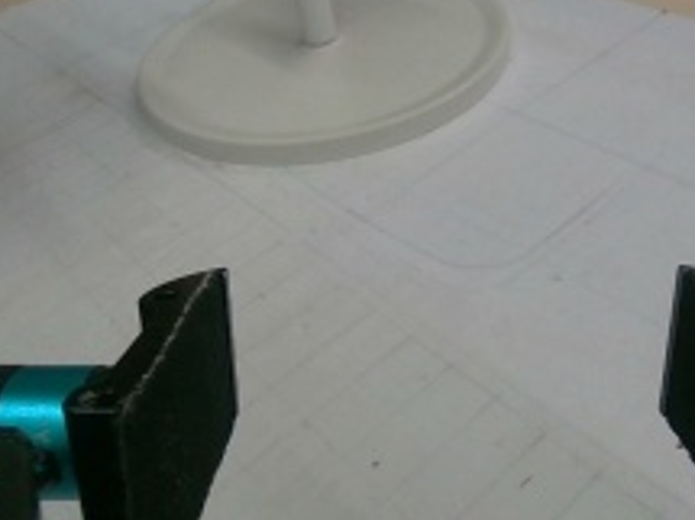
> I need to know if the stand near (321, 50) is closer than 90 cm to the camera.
yes
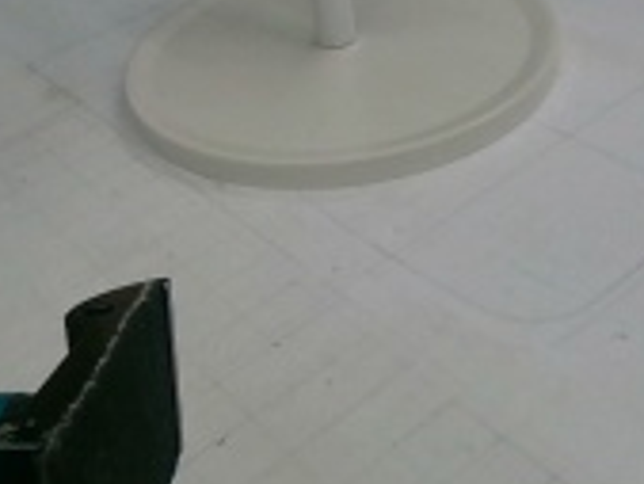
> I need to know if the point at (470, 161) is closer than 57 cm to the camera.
yes
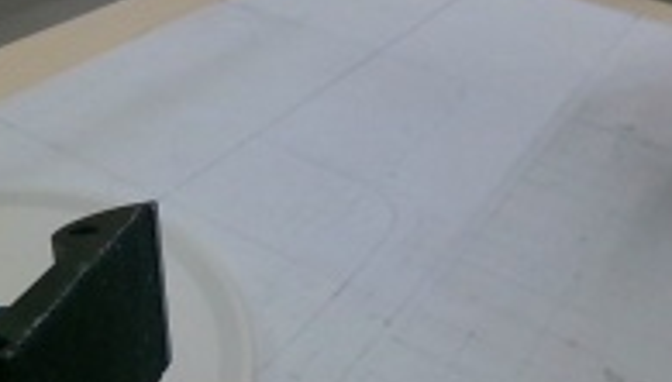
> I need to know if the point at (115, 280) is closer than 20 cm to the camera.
yes
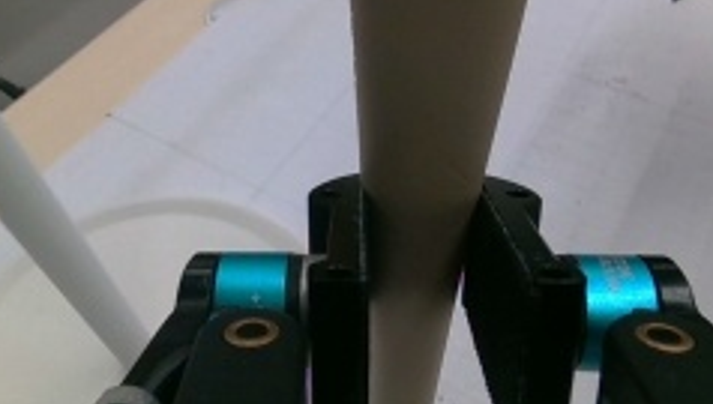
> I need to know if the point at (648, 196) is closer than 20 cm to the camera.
no
